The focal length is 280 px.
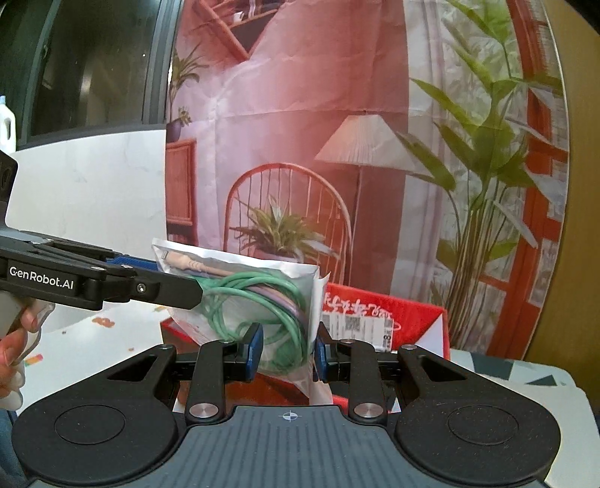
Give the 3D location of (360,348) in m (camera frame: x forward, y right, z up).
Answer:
(0.090, 0.025, -0.030)

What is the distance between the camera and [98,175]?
98.9 cm

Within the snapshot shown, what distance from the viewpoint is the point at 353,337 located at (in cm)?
42.2

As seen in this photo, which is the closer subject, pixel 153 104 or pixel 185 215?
pixel 185 215

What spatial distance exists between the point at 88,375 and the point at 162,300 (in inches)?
14.22

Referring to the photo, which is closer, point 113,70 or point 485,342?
point 485,342

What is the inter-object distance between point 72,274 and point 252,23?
2.960 ft

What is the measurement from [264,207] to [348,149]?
28.7 centimetres

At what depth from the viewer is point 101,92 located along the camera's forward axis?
97.1cm

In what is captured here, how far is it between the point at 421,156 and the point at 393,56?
25.0 cm

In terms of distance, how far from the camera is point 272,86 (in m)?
0.654

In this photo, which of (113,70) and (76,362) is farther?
(113,70)

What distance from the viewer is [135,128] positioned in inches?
40.79

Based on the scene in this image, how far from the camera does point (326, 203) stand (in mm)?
672

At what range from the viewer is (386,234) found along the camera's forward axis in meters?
0.614

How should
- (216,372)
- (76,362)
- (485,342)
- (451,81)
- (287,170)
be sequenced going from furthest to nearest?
1. (287,170)
2. (485,342)
3. (451,81)
4. (76,362)
5. (216,372)

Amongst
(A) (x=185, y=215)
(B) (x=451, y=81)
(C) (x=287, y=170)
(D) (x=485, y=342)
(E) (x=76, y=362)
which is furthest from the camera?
(A) (x=185, y=215)

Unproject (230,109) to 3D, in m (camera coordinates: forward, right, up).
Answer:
(0.745, -0.175, 0.461)

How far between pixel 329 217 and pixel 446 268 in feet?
1.008

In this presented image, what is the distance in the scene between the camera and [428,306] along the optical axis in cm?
36.1

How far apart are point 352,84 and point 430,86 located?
18.4 cm

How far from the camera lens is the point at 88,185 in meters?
0.976

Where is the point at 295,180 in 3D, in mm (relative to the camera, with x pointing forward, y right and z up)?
(699, 19, 208)
